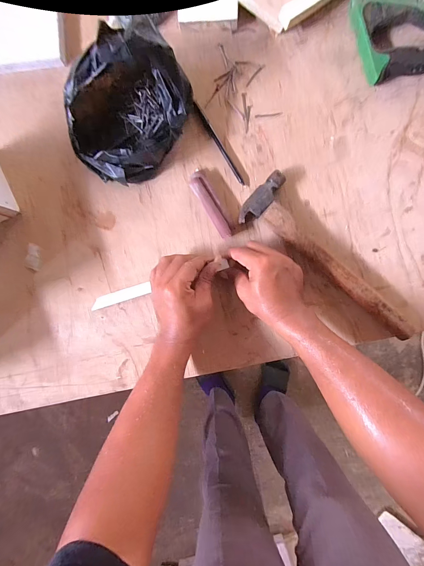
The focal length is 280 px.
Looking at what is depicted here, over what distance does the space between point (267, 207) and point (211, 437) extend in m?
0.790

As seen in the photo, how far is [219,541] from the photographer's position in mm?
540

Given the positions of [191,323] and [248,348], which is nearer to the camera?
[191,323]

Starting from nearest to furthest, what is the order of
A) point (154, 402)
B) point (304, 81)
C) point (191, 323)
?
point (154, 402) → point (191, 323) → point (304, 81)

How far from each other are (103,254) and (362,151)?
42.9 cm

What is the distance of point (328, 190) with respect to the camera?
43.2 centimetres

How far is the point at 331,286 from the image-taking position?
0.436 meters

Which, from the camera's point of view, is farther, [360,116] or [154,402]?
[360,116]

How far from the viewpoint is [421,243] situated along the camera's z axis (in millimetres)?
420

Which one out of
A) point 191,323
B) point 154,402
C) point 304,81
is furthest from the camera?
point 304,81

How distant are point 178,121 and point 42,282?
0.329 metres

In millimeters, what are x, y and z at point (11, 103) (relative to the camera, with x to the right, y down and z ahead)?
(-322, -288, 452)

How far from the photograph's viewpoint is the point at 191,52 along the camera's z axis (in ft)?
1.424

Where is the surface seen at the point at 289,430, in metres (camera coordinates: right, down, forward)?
(0.215, 0.409, 0.782)

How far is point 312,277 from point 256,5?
1.313 feet

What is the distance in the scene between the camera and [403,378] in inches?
43.11

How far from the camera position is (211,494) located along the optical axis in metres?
0.668

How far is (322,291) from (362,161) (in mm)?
205

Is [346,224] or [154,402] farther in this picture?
[346,224]

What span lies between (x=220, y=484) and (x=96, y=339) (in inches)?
19.95

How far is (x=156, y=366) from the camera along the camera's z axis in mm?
366

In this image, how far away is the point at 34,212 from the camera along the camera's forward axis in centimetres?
45.7

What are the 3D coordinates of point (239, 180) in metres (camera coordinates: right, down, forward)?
(0.042, -0.160, 0.437)
